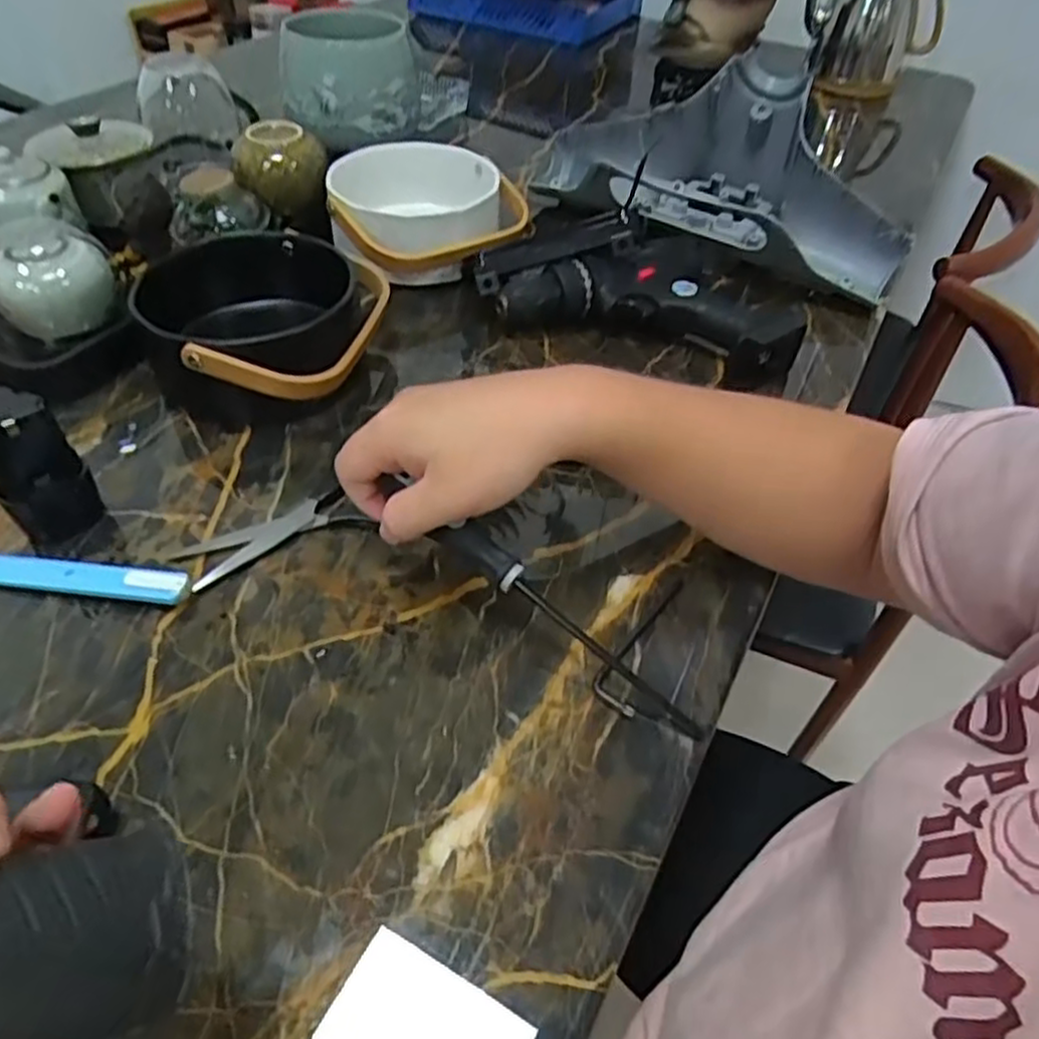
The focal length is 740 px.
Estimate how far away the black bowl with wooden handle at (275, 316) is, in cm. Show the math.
Edges: (129, 308), (386, 308)
Actual span ≈ 18.6 cm
Span in the image = 386 - 129 = 257 px
Depth = focal length * actual span / span in the image = 740 * 18.6 / 257 = 53.6 cm
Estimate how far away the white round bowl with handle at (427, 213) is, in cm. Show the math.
Edges: (329, 213), (528, 213)
Actual span ≈ 17.7 cm
Span in the image = 528 - 329 = 199 px
Depth = focal length * actual span / span in the image = 740 * 17.7 / 199 = 65.8 cm
